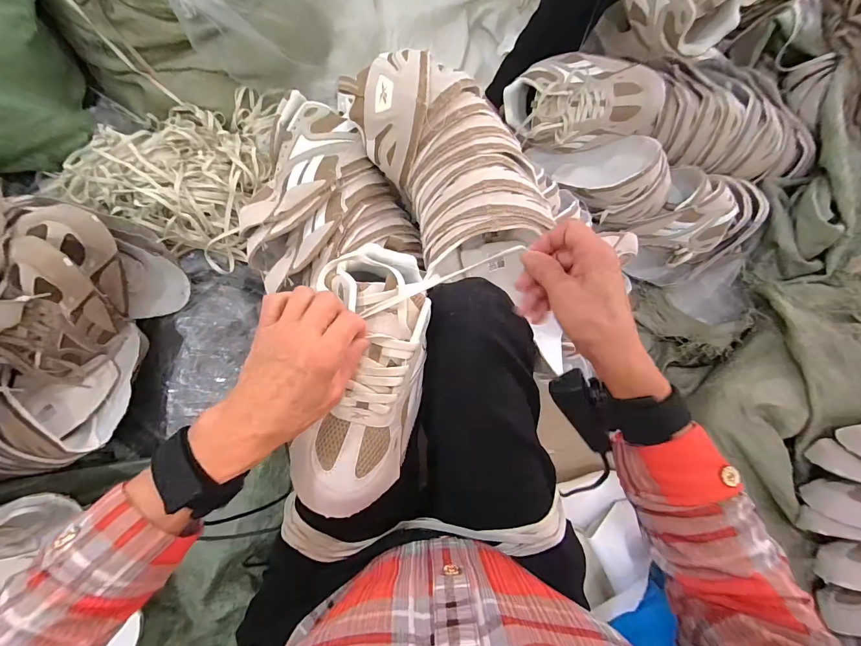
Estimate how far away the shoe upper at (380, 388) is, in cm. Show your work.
Edge pixels: (382, 247), (337, 518)
Physical size ≈ 25.7 cm
Apparent size = √((382 - 337)² + (518 - 247)²) = 275 px
Focal length ≈ 360 px
Distance = focal length · physical size / apparent size = 360 · 25.7 / 275 = 33.6 cm
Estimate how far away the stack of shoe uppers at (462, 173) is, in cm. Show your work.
Edge pixels: (361, 72), (515, 299)
Physical size ≈ 33.7 cm
Apparent size = √((515 - 361)² + (299 - 72)²) = 274 px
Distance = focal length · physical size / apparent size = 360 · 33.7 / 274 = 44.3 cm
